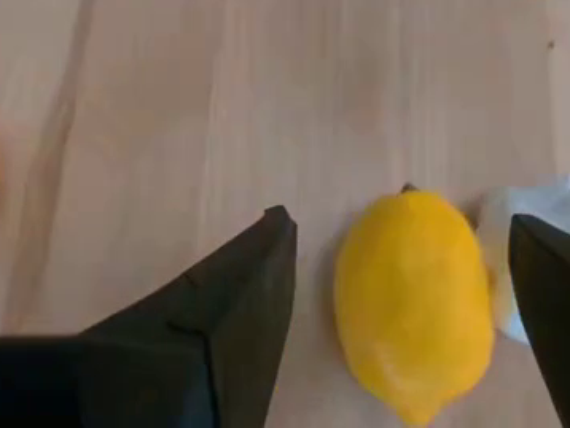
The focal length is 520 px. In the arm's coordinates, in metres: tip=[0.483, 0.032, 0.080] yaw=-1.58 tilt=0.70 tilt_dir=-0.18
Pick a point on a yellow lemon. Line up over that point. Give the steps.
Yellow lemon: pixel (409, 276)
Spot straight below the gripper: (370, 258)
Offset right in the picture ≈ 0.011 m
Offset up in the picture ≈ -0.005 m
Picture right, in the arm's axes = (cos(yaw), sin(yaw)) = (cos(-1.58), sin(-1.58)) = (-0.009, -1.000)
Picture up, in the arm's axes = (-sin(yaw), cos(yaw)) = (1.000, -0.009)
Move = offset right * picture right + offset up * picture up = 0.011 * (-0.009, -1.000) + (-0.005) * (1.000, -0.009) = (-0.005, -0.011) m
New position = tip + move = (0.483, 0.032) + (-0.005, -0.011) = (0.478, 0.021) m
Length of the move = sqrt((-0.005)^2 + (-0.011)^2) = 0.012 m
Lined up to begin with (within 0.02 m)? 0.012 < 0.02, so yes
